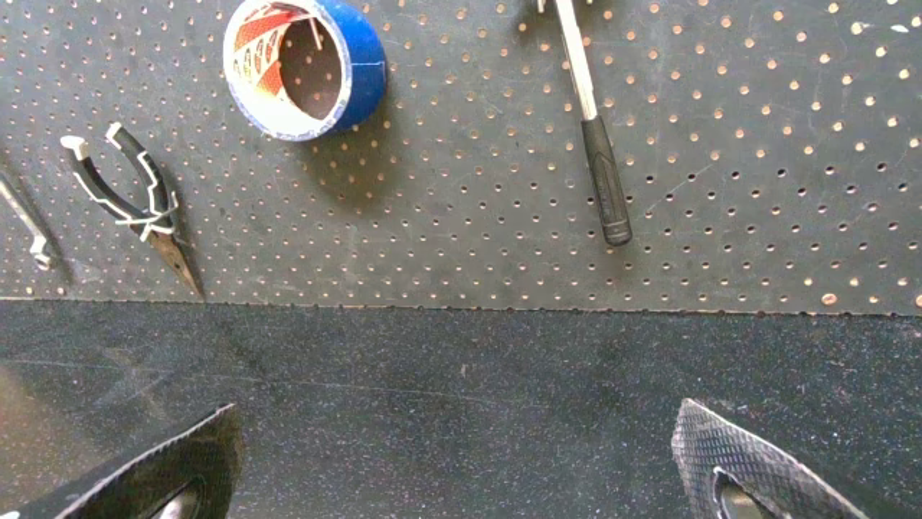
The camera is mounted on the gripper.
Prompt: Quick one: gripper-relative move to the hammer at (594, 121), all three components (metres)?
Response: right 0.083, up 0.011 and forward 0.239

Prompt: Is the tool tip left of the blue tape roll at (304, 65)? Yes or no?
Response: No.

Prompt: How far ahead of your fingertips is the blue tape roll at (304, 65), counting only the way the gripper faces (metres)?
Response: 0.293

